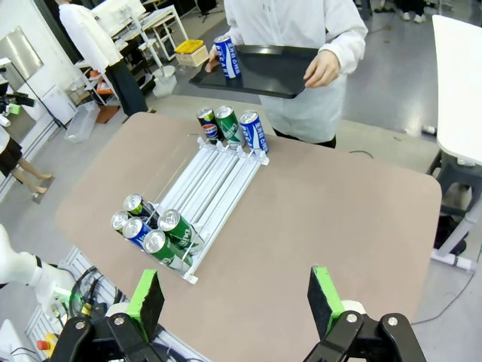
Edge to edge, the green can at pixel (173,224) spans 5 cm.
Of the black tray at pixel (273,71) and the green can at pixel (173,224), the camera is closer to the green can.
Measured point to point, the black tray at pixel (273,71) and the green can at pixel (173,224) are 54 cm apart.
